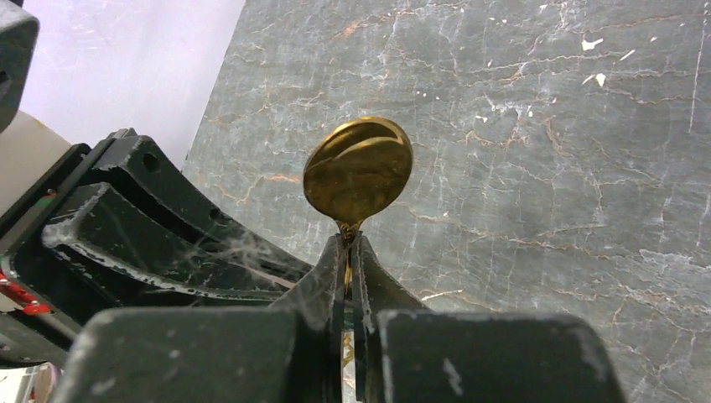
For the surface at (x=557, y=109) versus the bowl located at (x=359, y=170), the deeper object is the surface at (x=557, y=109).
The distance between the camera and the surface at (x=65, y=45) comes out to 49.9 cm.
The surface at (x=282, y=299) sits 8.4 cm from the camera.
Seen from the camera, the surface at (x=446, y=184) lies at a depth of 27.6 cm.
